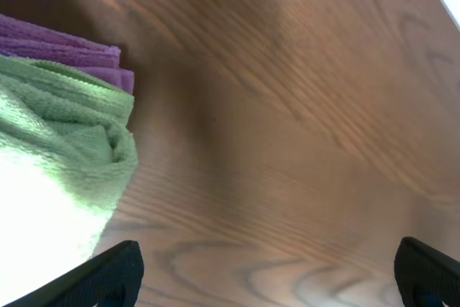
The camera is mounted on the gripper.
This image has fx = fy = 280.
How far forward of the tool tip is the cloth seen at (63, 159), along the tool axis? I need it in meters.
0.045 metres.
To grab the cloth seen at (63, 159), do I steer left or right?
Left.
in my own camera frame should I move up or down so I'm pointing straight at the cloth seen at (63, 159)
Up.
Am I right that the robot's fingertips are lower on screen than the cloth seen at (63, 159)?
Yes.
